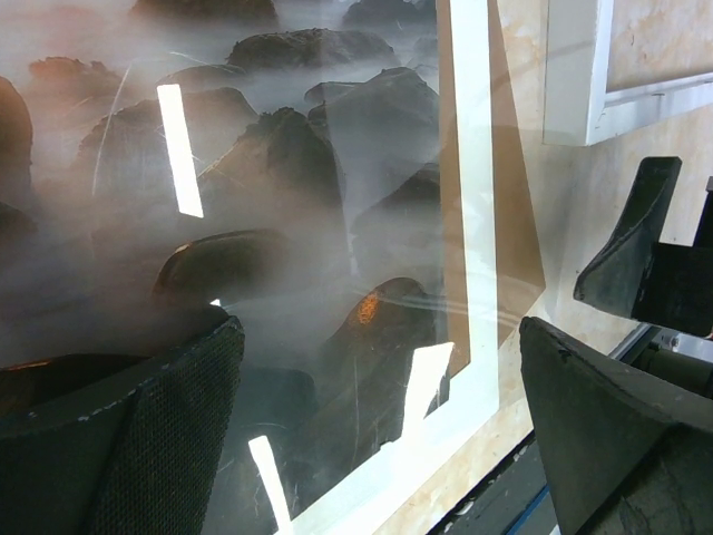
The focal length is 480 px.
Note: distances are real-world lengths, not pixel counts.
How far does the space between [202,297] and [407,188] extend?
92 mm

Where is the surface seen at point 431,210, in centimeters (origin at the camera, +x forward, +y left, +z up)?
(20.7, -3.3, 2.5)

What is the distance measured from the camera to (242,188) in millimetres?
146

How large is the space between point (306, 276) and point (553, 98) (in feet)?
0.571

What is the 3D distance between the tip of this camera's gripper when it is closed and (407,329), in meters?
0.067

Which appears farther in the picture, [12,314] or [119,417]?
[12,314]

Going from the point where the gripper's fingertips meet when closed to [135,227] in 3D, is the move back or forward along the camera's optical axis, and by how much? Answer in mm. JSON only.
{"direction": "back", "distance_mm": 21}

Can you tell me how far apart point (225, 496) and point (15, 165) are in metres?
0.121

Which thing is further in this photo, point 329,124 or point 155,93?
point 329,124

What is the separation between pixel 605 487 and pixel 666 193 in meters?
0.239

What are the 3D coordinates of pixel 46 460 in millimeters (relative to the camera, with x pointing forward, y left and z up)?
(64, 40, -25)

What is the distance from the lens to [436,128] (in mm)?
198

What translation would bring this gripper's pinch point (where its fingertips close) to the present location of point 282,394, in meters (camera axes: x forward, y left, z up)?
(0.025, 0.034, -0.026)

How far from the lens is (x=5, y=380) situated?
0.116 metres

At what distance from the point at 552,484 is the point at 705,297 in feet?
0.648

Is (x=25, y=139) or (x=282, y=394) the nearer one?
(x=25, y=139)

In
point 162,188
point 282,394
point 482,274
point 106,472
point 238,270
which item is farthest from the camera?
point 482,274

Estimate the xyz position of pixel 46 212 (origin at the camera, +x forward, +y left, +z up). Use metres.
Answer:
(0.114, 0.072, 0.013)

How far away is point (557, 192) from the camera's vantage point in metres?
0.288

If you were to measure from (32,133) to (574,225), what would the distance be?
300 mm

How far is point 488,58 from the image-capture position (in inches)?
8.32

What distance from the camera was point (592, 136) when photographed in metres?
0.248

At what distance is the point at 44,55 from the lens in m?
0.108

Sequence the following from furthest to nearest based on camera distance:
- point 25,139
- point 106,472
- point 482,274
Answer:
point 482,274
point 25,139
point 106,472

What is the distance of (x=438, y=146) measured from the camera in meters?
0.201

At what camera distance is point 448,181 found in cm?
21.1

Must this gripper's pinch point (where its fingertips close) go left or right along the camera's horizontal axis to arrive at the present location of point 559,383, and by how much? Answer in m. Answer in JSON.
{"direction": "right", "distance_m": 0.042}
